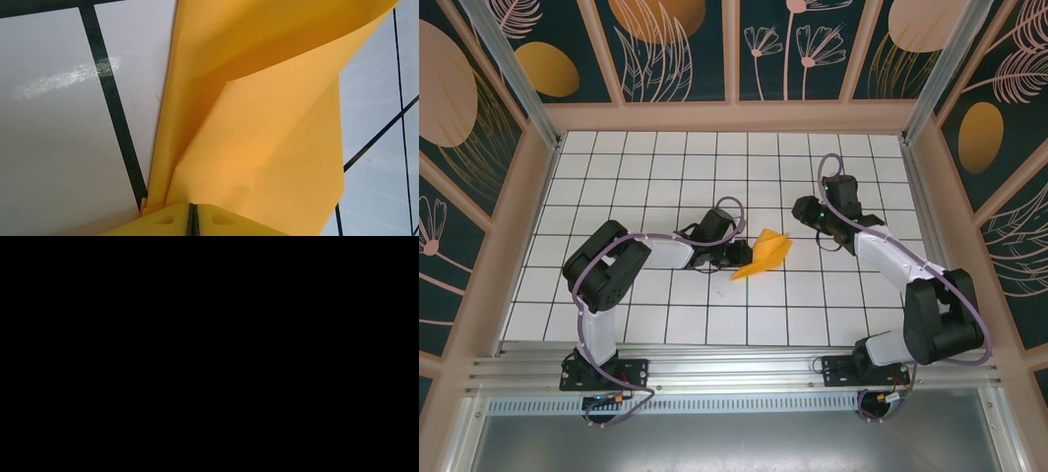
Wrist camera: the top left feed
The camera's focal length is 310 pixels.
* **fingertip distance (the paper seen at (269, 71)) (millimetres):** 51
